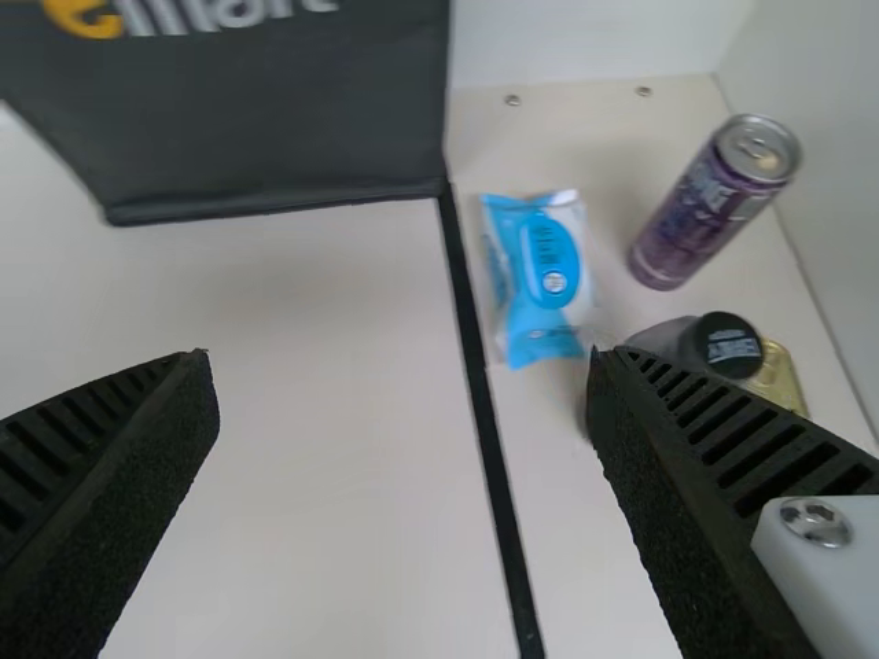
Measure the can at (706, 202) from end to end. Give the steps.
Physical size ~ 15.5 cm
Opposite edges: (634, 275), (782, 127)
Apparent size = sqrt((782 - 634)**2 + (275 - 127)**2) = 209 px
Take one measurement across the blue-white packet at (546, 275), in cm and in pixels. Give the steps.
Physical size ~ 7.9 cm
Opposite edges: (493, 282), (590, 270)
Apparent size = sqrt((590 - 493)**2 + (282 - 270)**2) = 98 px
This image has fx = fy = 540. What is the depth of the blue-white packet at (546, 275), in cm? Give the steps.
Depth = focal length * physical size / apparent size = 540 * 7.9 / 98 = 43.5 cm
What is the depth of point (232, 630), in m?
0.354
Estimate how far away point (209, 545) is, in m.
0.372
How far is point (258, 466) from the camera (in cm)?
39.5
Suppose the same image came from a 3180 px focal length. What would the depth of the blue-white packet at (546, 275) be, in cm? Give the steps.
Depth = focal length * physical size / apparent size = 3180 * 7.9 / 98 = 256.3 cm
